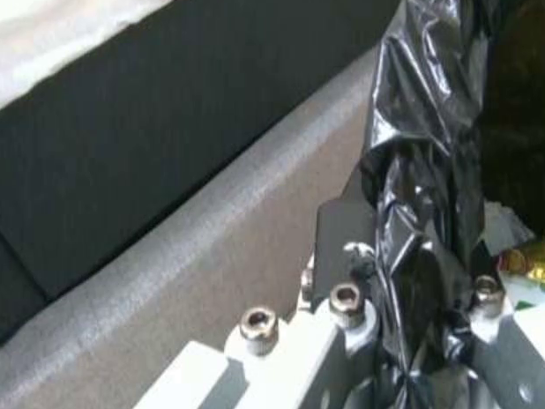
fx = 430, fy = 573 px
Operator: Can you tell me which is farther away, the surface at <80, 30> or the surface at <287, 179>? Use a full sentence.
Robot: For the surface at <80, 30> versus the surface at <287, 179>, the deeper object is the surface at <287, 179>.
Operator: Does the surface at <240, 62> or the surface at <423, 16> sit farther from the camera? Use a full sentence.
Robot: Measured from the camera, the farther of the surface at <240, 62> and the surface at <423, 16> is the surface at <240, 62>.
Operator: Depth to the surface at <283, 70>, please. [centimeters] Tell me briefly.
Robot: The depth at the surface at <283, 70> is 42.8 centimetres.
